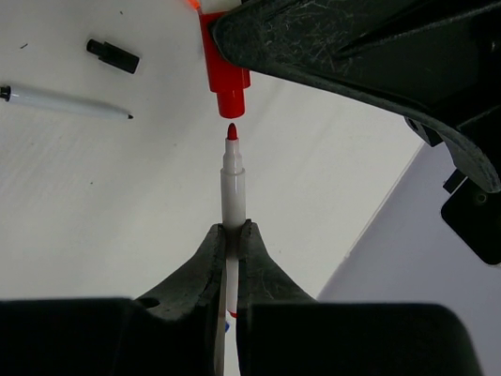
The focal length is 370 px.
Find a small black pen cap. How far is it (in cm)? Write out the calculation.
Position in the image: (109, 53)
Edges: (87, 44), (136, 66)
Apparent span = √((136 - 87)² + (66 - 44)²) = 54 px
Real span ≈ 3.4 cm
Depth = focal length · real span / apparent span = 370 · 3.4 / 54 = 23.3 cm
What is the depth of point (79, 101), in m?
0.256
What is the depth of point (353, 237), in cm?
64.9
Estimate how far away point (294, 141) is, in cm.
42.6
